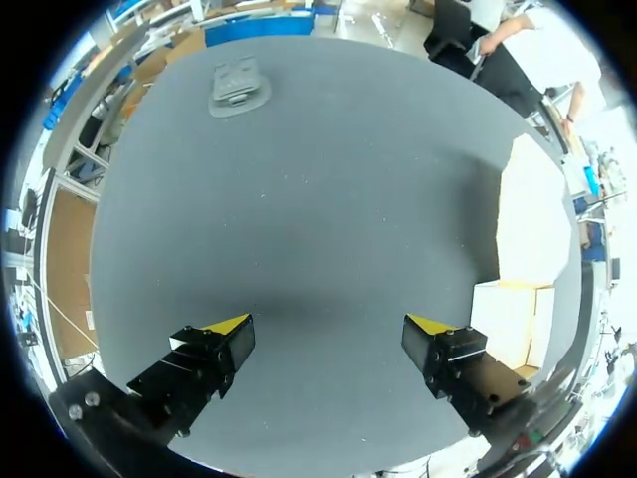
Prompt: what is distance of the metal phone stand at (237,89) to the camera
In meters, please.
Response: 0.181 m

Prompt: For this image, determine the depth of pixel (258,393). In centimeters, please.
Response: 15.9 cm

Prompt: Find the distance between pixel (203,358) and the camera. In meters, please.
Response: 0.061 m

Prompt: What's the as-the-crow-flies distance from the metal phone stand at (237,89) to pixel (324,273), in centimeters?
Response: 23.8 cm

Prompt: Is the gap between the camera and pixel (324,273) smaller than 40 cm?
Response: yes

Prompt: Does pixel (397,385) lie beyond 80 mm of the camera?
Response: yes

